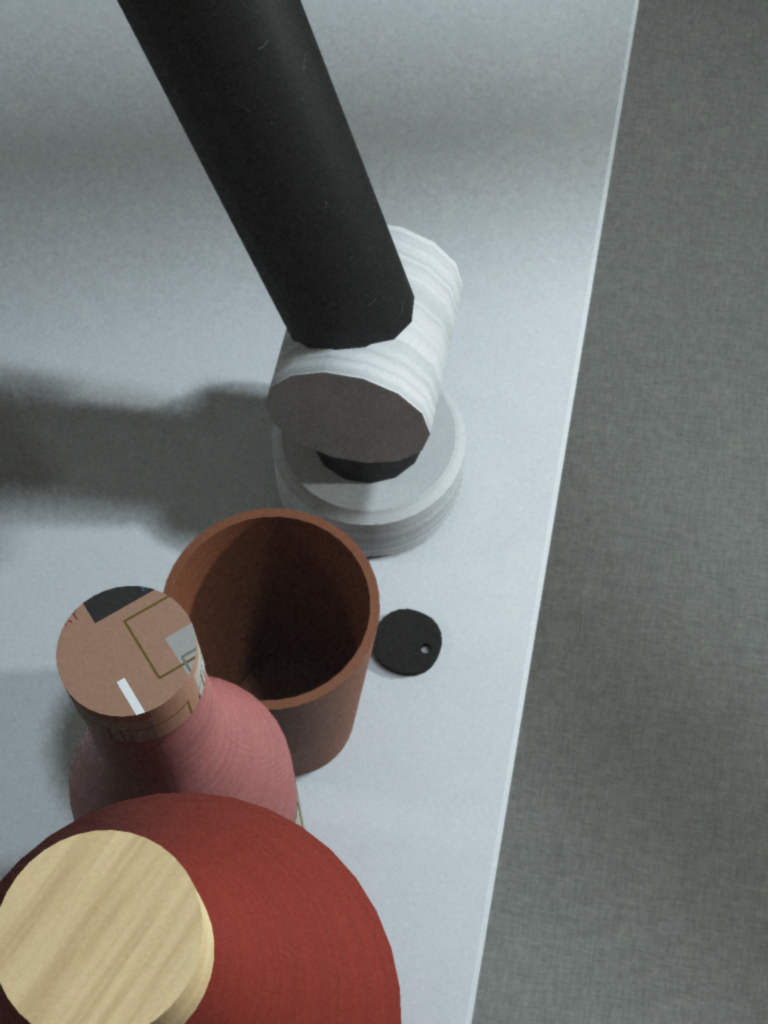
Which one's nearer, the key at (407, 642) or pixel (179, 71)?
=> It looks like pixel (179, 71) is nearer.
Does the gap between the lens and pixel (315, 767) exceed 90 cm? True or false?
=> False.
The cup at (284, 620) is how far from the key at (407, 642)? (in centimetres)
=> Estimated: 5.3 cm.
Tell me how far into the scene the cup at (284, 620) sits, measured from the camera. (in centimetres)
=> Its depth is about 54.0 cm.
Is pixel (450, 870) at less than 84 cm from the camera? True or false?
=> True.
